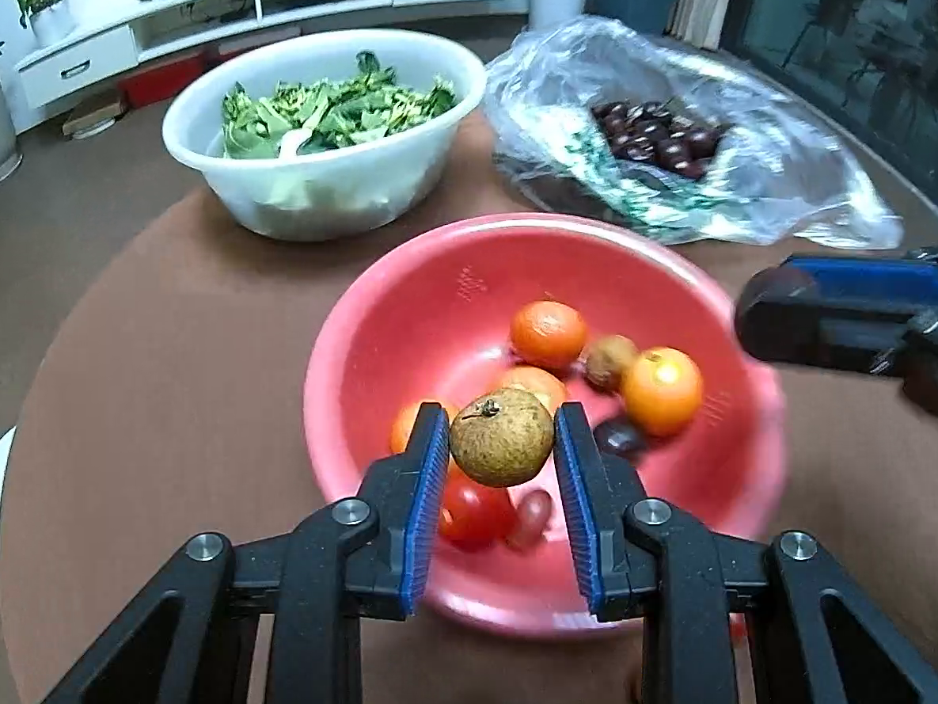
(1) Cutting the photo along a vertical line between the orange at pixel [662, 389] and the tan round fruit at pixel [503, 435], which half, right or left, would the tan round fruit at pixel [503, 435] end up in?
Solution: left
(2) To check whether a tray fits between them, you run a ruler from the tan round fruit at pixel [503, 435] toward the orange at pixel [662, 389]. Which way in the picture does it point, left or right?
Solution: right
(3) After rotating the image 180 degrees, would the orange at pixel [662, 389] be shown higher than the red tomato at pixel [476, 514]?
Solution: no
